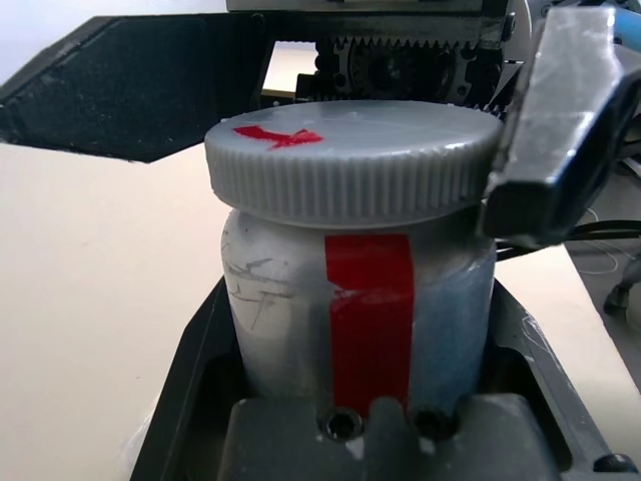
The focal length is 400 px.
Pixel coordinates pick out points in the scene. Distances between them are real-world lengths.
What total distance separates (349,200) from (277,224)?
1.5 centimetres

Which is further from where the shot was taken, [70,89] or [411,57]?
[411,57]

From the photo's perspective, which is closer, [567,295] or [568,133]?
[568,133]

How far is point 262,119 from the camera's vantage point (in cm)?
8.5

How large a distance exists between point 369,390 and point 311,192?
0.04 m

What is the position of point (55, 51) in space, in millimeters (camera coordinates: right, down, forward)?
(-56, -40, 82)

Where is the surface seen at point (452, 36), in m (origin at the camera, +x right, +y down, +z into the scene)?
(0.036, -0.057, 0.107)

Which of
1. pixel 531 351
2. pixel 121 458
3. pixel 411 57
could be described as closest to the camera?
pixel 531 351

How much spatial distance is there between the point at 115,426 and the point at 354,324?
197 mm

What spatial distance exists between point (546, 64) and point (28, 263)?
1.253ft

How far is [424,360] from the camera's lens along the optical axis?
74 millimetres

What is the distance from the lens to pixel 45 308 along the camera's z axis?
0.28 metres

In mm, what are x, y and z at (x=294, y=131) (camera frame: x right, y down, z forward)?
(-5, -21, 75)

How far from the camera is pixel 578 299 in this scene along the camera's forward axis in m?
0.34

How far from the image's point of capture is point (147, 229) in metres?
0.39

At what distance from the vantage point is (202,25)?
0.10m

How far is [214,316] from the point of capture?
9.3 cm

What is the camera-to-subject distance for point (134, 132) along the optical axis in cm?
9.7

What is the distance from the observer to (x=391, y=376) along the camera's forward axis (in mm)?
74

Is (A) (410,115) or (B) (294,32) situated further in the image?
(B) (294,32)

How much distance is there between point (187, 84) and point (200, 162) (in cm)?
49.3

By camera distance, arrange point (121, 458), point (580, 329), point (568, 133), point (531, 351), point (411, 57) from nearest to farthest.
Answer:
1. point (568, 133)
2. point (531, 351)
3. point (411, 57)
4. point (121, 458)
5. point (580, 329)

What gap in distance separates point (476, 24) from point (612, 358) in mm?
279
